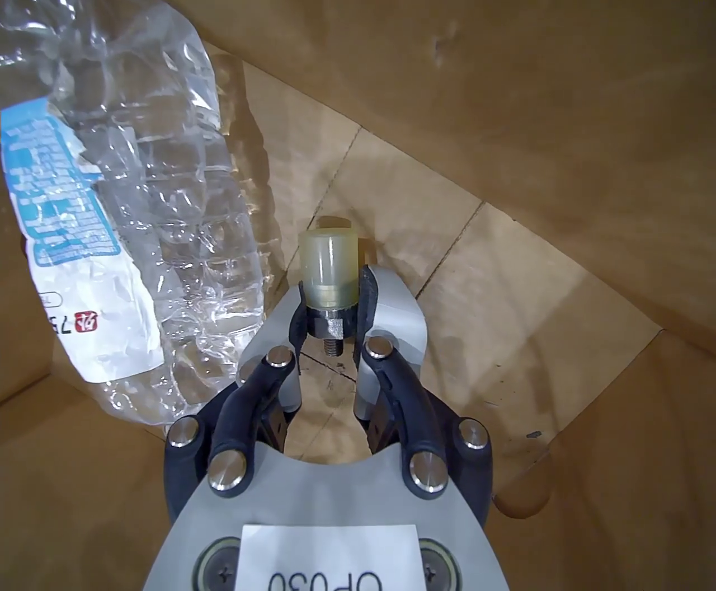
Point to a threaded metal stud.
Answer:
[328, 267]

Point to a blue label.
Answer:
[111, 224]

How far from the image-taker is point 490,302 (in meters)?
0.49
